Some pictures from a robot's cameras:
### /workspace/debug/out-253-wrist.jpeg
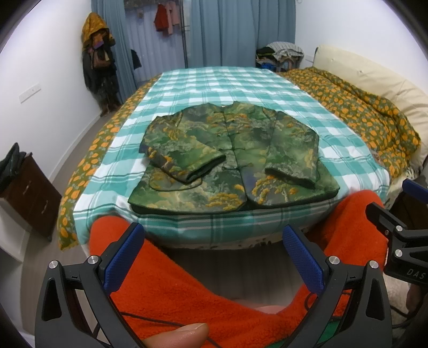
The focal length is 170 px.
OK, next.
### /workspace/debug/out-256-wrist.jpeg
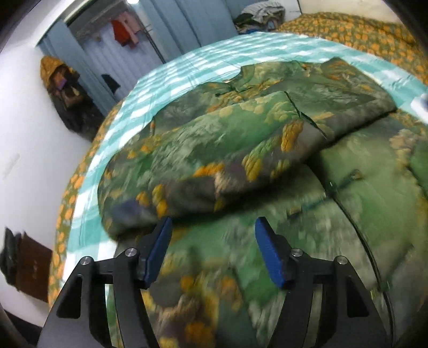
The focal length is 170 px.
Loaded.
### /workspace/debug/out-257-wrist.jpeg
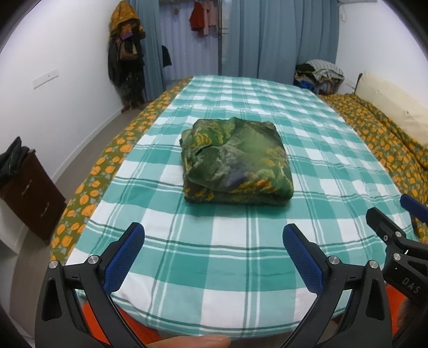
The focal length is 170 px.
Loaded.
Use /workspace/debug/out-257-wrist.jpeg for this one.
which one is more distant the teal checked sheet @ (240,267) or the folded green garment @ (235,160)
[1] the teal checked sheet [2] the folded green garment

2

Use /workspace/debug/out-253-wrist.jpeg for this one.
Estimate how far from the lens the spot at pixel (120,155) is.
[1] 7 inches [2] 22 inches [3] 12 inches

2

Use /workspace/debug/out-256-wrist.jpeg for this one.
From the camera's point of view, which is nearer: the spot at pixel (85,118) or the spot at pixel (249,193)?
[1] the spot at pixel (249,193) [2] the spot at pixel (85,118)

1

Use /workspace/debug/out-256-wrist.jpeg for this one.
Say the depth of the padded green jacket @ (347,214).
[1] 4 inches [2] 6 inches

1

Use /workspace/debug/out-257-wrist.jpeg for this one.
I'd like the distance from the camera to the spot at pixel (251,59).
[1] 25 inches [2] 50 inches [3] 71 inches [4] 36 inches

3

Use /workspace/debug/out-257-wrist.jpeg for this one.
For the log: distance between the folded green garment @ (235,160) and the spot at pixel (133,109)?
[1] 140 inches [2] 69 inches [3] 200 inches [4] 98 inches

4

